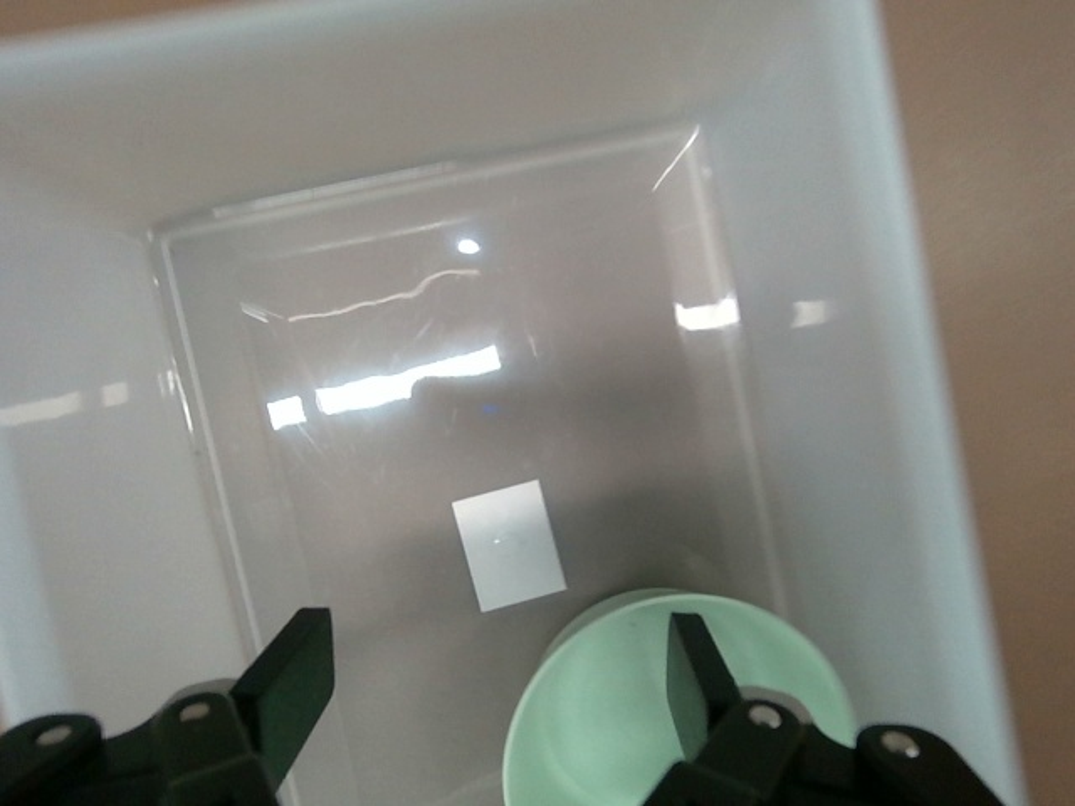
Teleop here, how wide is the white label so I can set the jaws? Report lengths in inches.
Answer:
1.4 inches
